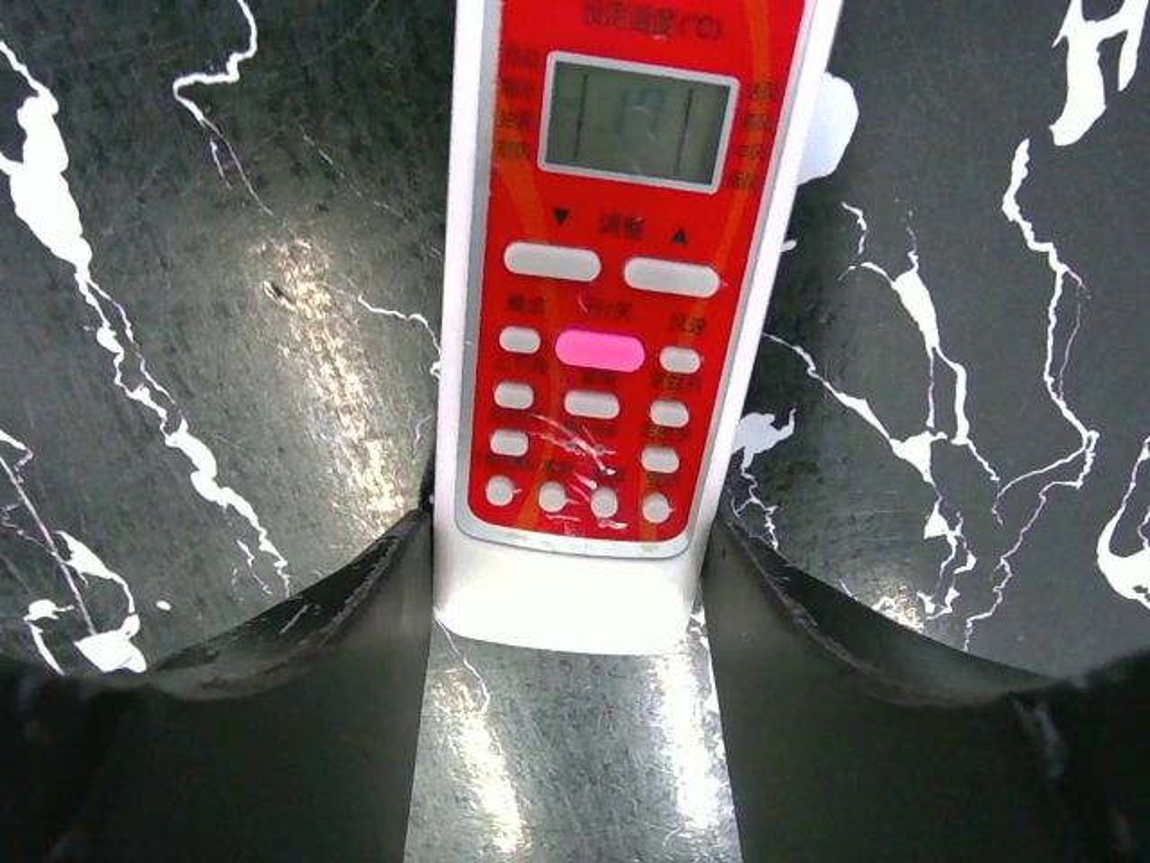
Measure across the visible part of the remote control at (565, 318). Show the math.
True size ~ 5.2 cm
Opposite edges: (442, 312), (760, 329)
Size in the image = sqrt((760 - 442)**2 + (329 - 312)**2) = 318 px
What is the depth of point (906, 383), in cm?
13.9
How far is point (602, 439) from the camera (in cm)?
12.3
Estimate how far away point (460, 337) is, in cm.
11.6
